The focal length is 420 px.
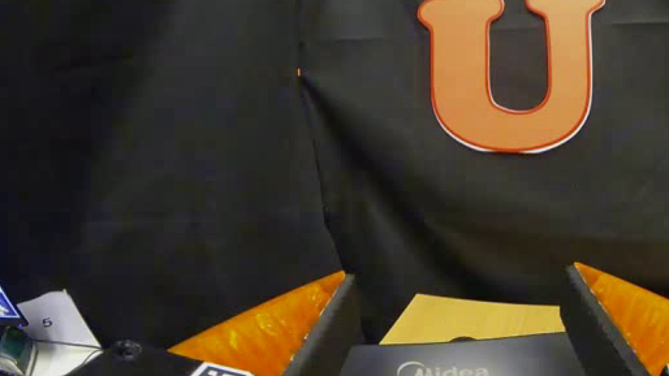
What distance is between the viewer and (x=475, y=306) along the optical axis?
72.2cm

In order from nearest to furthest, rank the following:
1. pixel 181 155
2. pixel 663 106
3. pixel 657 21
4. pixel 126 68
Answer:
pixel 657 21 < pixel 663 106 < pixel 126 68 < pixel 181 155

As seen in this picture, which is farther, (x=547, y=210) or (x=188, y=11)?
(x=188, y=11)

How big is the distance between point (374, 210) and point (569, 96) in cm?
45.0

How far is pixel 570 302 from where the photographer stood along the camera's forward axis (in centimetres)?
12.5

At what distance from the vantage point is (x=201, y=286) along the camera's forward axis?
32.56 inches

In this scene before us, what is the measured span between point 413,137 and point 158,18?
1.711ft

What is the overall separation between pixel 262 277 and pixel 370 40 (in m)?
0.598

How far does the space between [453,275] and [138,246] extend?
0.619 meters

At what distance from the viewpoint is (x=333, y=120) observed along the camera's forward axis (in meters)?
0.807

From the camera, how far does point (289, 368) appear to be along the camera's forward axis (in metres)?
0.100

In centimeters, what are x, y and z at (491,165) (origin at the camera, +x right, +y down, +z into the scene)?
(25.2, -3.7, 63.4)

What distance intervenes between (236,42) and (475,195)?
0.537m

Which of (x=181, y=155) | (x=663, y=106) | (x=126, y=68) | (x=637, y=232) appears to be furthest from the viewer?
(x=181, y=155)

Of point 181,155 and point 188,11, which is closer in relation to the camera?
point 188,11

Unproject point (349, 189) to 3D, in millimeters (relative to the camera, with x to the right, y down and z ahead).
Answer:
(30, 3, 858)

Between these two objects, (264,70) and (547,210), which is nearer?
(547,210)

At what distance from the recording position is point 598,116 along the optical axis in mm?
496

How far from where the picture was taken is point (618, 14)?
42.2cm

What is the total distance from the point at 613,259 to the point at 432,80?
1.523ft

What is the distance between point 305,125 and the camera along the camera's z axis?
2.787 ft

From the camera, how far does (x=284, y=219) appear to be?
88.1 centimetres

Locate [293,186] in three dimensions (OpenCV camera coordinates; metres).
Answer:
(-0.086, -0.001, 0.872)
